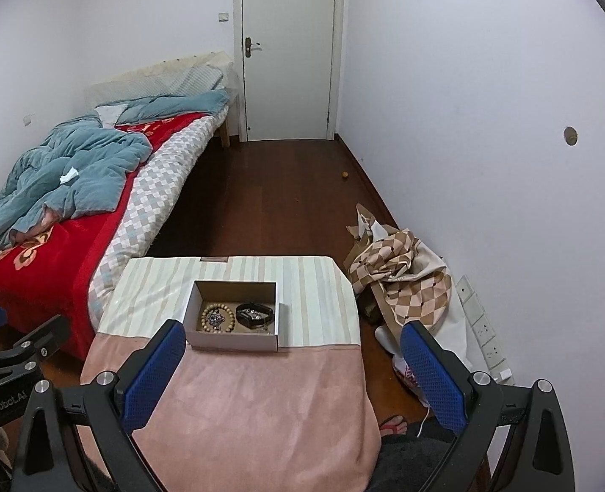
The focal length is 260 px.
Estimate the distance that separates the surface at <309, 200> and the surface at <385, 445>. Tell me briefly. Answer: Estimated: 146 cm.
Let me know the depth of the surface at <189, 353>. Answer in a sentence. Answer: I'd estimate 46 cm.
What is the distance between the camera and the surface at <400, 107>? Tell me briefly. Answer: Around 117 cm.
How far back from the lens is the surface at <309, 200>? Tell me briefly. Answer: Depth: 168 cm.
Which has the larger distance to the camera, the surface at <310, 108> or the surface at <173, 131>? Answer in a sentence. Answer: The surface at <310, 108> is farther.
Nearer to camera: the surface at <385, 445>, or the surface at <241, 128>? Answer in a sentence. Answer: The surface at <385, 445> is nearer the lens.
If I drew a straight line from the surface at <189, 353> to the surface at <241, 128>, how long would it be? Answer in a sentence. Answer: That's roughly 232 cm.
